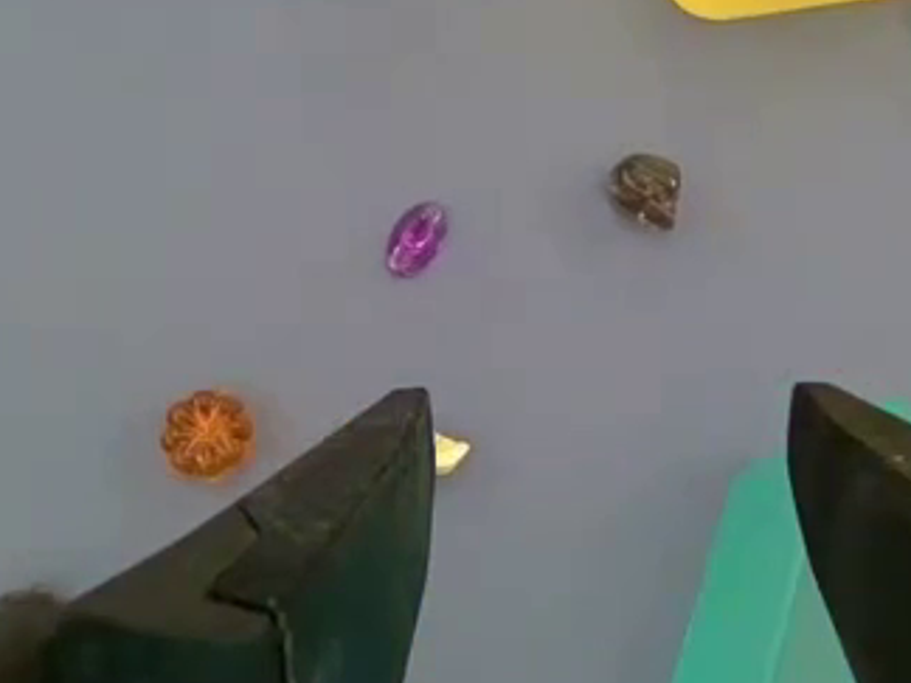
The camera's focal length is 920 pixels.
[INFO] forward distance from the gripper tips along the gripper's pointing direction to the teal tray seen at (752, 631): 0.077 m
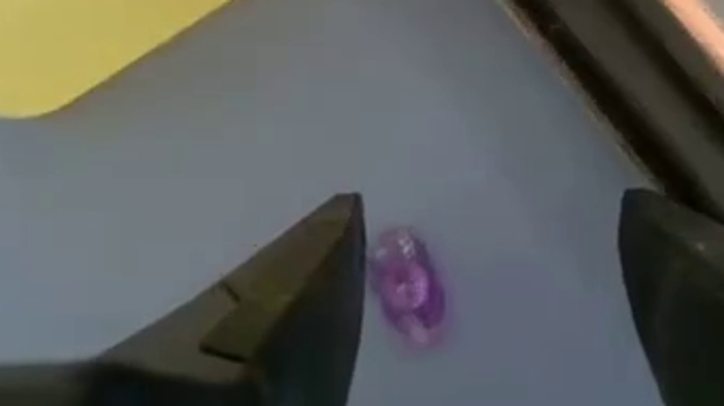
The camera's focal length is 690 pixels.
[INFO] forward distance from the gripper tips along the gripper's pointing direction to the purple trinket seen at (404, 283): 0.028 m
